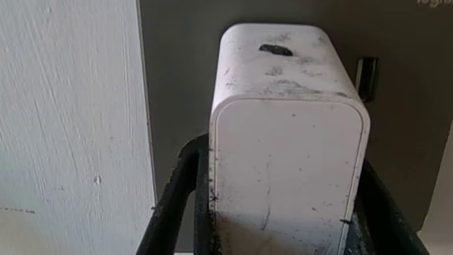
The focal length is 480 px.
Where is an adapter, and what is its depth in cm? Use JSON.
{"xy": [287, 196], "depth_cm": 9.6}
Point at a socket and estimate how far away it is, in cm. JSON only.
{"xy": [185, 28], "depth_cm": 12.2}
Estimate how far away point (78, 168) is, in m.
0.154
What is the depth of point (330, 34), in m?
0.124
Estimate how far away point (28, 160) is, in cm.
15.2
